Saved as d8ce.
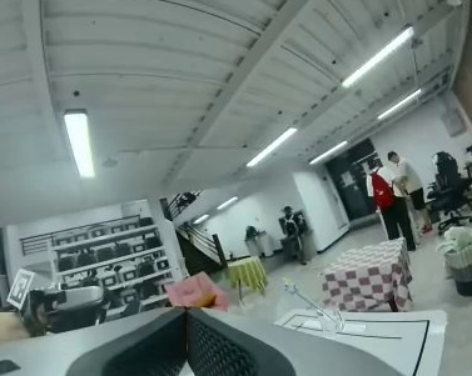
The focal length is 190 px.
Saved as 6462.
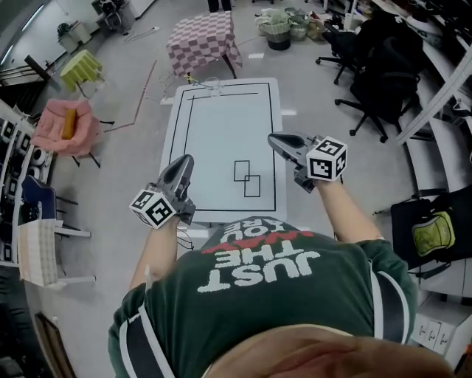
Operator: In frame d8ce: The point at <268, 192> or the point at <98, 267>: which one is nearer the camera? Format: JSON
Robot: {"value": "point at <98, 267>"}
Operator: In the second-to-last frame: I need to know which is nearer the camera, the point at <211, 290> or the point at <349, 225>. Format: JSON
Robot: {"value": "point at <211, 290>"}
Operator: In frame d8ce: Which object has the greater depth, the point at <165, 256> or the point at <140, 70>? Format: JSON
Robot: {"value": "point at <165, 256>"}
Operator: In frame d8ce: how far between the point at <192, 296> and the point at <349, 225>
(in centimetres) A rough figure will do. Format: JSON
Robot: {"value_cm": 617}
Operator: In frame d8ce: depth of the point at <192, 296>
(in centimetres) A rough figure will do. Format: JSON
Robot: {"value_cm": 227}
